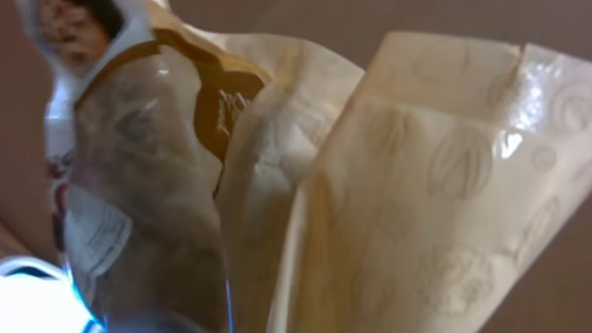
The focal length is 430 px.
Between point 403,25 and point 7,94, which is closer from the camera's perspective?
point 403,25

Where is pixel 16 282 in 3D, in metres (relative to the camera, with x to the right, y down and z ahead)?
(-0.200, 0.083, 0.313)

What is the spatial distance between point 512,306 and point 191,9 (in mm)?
306

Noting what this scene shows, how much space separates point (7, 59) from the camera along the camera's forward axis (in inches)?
14.57

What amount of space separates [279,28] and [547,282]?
249mm

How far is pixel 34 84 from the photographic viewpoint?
36.9cm

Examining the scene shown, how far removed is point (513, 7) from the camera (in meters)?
0.232

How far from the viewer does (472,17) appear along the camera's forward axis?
0.791ft

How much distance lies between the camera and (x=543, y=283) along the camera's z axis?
0.914ft

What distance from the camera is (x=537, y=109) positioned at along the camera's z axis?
0.071 metres

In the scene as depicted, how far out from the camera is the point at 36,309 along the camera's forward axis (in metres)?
0.313

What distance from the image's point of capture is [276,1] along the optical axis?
277mm

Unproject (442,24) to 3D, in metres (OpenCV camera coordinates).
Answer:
(0.086, -0.083, 0.248)

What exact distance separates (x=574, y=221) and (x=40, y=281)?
0.374 m

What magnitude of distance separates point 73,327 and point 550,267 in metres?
0.345

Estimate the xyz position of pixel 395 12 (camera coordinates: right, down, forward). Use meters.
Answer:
(0.060, -0.092, 0.254)

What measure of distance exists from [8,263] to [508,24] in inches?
14.55

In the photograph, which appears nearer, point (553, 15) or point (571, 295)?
point (553, 15)

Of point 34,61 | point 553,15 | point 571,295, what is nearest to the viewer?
point 553,15

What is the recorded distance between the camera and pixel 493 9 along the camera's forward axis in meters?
0.236

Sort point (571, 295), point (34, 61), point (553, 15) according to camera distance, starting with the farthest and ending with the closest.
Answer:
point (34, 61) > point (571, 295) > point (553, 15)
